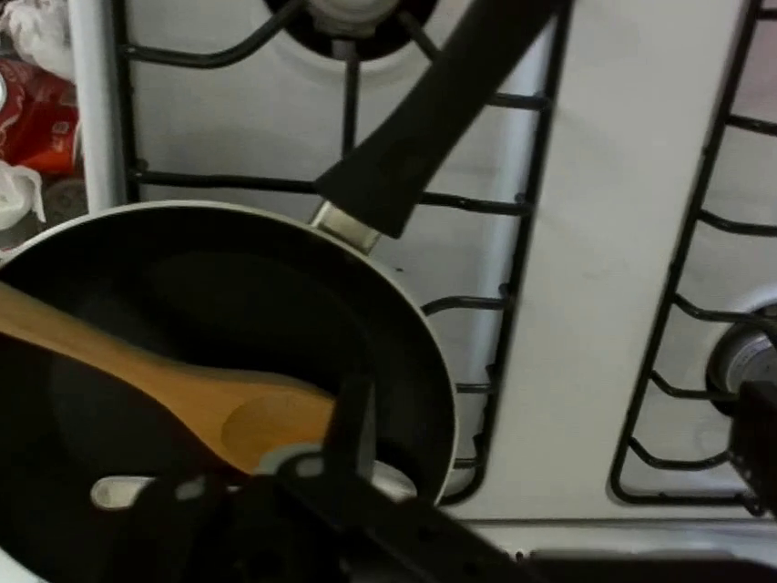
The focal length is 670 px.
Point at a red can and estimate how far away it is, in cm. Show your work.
Position in the image: (12, 106)
Edge pixels: (3, 159), (27, 63)
Size in the image = sqrt((27 - 3)**2 + (159 - 63)**2) = 99 px
Physical size ~ 8.1 cm
Distance = focal length * physical size / size in the image = 670 * 8.1 / 99 = 54.8 cm
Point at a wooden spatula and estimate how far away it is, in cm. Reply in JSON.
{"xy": [250, 411], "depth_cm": 36.7}
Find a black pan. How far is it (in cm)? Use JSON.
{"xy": [226, 285], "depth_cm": 35.6}
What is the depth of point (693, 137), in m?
0.399
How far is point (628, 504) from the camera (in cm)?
52.5
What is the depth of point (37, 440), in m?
0.368
